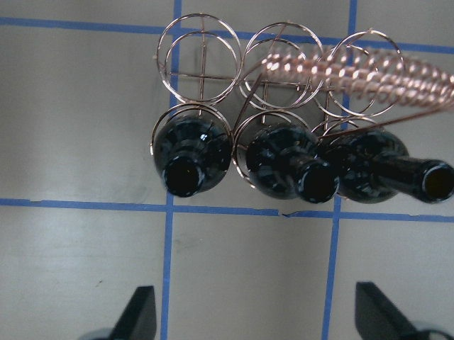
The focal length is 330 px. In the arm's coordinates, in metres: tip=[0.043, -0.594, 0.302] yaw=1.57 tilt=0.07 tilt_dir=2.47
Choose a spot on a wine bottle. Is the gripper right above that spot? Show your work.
Wine bottle: at (202, 138)
Spot straight below the gripper: (229, 202)
Offset right in the picture ≈ -0.029 m
Offset up in the picture ≈ 0.082 m
Picture right, in the arm's axes = (cos(yaw), sin(yaw)) = (cos(1.57), sin(1.57)) = (0.001, 1.000)
Picture up, in the arm's axes = (-sin(yaw), cos(yaw)) = (-1.000, 0.001)
Move = offset right × picture right + offset up × picture up = -0.029 × (0.001, 1.000) + 0.082 × (-1.000, 0.001) = (-0.082, -0.029) m
Target = tip + move = (0.043, -0.594) + (-0.082, -0.029) = (-0.039, -0.623) m
Length of the move = √((-0.082)² + (-0.029)²) = 0.087 m
Lined up (within 0.02 m)? 0.087 ≥ 0.02, so no
